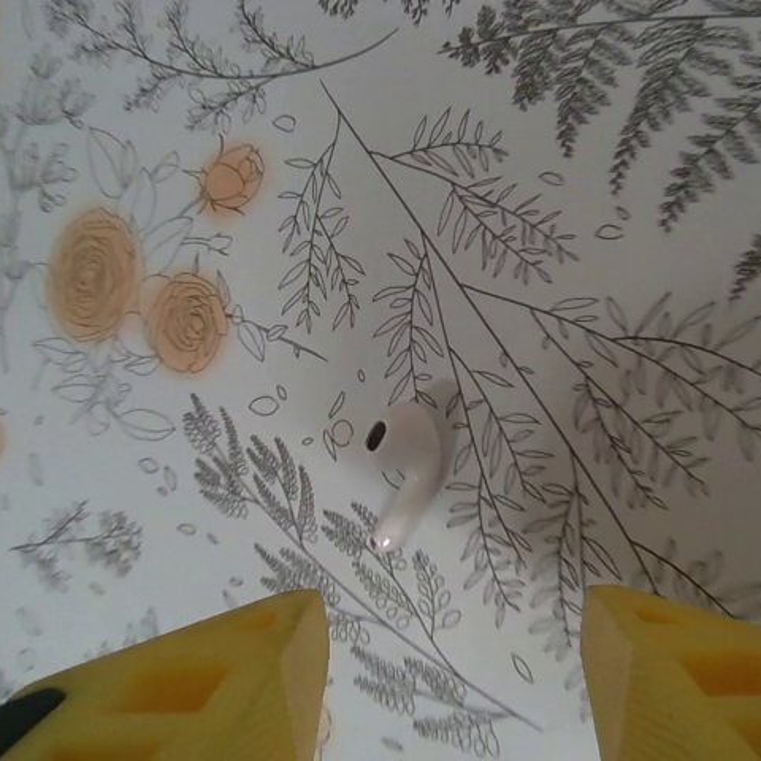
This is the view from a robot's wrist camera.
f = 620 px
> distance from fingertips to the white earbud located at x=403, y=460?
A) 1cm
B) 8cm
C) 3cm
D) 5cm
D
